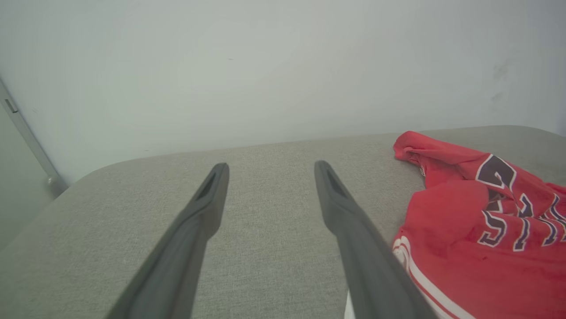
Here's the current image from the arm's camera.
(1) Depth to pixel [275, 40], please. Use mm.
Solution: 524 millimeters.
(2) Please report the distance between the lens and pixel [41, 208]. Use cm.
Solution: Around 55.3 centimeters.
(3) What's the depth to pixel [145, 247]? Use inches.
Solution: Its depth is about 9.4 inches.
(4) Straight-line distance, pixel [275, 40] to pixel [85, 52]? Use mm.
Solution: approx 442 millimeters
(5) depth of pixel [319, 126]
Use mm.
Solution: Depth: 645 millimeters.
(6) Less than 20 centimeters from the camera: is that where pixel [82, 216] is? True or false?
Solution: false
